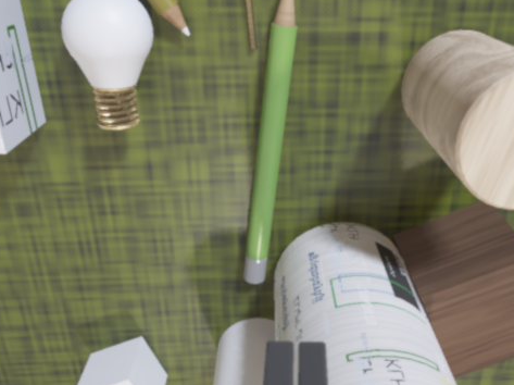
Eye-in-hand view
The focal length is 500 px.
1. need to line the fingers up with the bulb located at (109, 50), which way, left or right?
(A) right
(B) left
B
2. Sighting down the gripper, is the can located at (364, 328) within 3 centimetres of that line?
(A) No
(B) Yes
A
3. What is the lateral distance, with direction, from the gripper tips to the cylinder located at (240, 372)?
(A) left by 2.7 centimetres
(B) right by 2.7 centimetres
A
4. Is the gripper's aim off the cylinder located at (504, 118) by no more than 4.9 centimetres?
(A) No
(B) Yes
A
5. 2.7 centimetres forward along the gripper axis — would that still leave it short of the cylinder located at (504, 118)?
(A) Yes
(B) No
A
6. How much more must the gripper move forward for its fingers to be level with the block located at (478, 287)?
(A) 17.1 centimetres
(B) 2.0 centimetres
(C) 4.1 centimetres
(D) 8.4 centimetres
D
